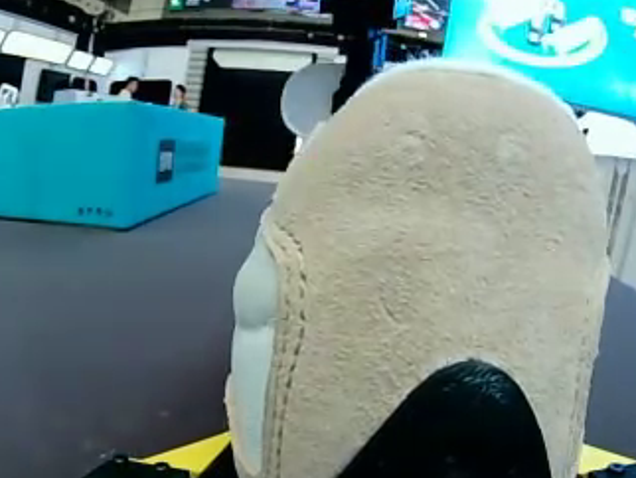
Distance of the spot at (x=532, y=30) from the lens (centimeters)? The range from the camera to the spot at (x=532, y=30) is 129.2 centimeters.
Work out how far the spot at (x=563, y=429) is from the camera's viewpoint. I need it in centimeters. The estimated depth of the spot at (x=563, y=429) from the camera is 6.0 centimeters.
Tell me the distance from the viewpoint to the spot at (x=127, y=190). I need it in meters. The spot at (x=127, y=190) sits 0.428 meters from the camera.
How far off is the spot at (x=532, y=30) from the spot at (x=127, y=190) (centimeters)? The Euclidean distance from the spot at (x=127, y=190) to the spot at (x=532, y=30) measures 151.0 centimeters.
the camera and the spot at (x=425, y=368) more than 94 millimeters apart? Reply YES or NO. NO
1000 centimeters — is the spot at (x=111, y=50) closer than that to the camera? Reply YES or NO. YES
